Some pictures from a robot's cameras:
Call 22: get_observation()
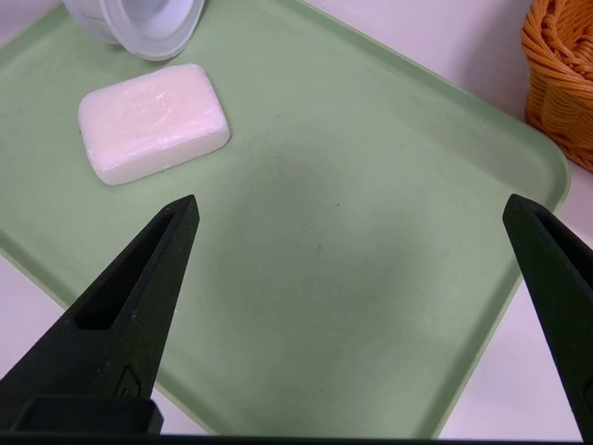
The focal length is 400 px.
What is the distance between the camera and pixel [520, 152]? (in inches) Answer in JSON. {"estimate_in": 10.6}
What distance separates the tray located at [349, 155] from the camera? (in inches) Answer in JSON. {"estimate_in": 10.7}
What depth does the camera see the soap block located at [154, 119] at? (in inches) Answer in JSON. {"estimate_in": 9.9}
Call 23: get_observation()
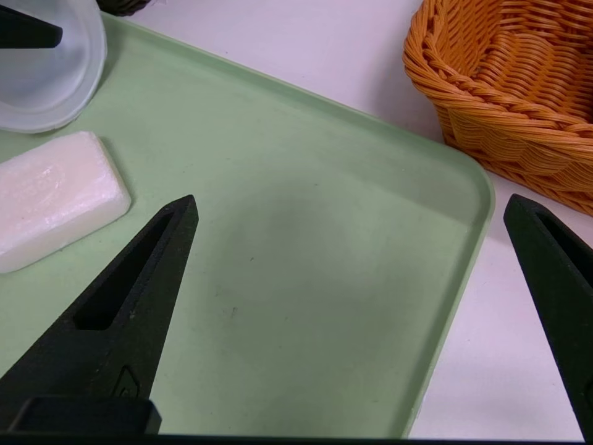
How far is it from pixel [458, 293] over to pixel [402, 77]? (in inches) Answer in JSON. {"estimate_in": 6.7}
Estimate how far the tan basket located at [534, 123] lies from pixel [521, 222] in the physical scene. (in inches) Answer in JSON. {"estimate_in": 3.6}
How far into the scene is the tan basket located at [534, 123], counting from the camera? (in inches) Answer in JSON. {"estimate_in": 6.8}
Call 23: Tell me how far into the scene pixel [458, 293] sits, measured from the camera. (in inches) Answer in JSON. {"estimate_in": 8.6}
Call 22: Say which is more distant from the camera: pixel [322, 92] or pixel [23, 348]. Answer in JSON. {"estimate": "pixel [322, 92]"}
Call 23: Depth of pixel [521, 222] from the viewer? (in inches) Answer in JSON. {"estimate_in": 4.2}
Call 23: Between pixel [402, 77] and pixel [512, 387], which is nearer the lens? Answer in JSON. {"estimate": "pixel [512, 387]"}
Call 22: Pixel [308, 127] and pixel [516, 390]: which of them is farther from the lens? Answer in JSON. {"estimate": "pixel [308, 127]"}
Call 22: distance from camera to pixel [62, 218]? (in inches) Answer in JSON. {"estimate_in": 10.2}
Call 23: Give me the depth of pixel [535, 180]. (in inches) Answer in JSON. {"estimate_in": 9.5}
